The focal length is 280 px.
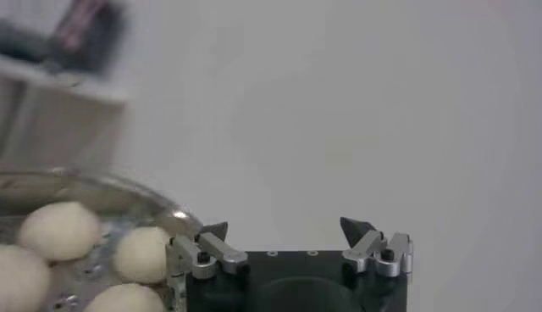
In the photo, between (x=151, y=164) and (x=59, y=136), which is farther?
(x=59, y=136)

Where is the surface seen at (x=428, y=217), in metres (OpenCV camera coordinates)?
(0.237, 0.086, 0.424)

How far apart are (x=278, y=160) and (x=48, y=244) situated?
0.39m

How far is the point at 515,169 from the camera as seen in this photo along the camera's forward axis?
386 millimetres

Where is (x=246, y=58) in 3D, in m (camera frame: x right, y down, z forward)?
(-0.061, -0.239, 0.652)

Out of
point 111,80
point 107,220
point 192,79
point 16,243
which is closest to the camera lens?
point 16,243

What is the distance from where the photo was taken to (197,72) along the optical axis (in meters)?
0.72

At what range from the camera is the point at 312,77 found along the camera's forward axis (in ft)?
1.86

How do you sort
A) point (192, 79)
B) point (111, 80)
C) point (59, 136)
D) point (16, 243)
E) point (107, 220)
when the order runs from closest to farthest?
point (16, 243)
point (107, 220)
point (192, 79)
point (111, 80)
point (59, 136)

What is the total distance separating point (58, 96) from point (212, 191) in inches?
32.28

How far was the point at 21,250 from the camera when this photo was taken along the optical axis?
0.29 metres

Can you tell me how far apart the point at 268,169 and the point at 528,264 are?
1.389 feet

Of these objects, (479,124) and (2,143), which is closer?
(479,124)

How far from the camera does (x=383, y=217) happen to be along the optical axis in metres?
0.46

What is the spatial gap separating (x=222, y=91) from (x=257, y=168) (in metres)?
0.22

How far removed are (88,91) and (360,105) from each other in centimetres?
71.0

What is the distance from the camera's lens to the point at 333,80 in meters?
0.54

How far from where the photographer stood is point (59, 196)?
0.35 metres

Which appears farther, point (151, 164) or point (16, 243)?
point (151, 164)

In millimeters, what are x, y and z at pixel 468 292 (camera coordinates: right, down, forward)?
(268, 179, 378)

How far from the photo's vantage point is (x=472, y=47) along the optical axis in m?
0.43

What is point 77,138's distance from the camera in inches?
37.69

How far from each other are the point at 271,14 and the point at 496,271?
2.066ft
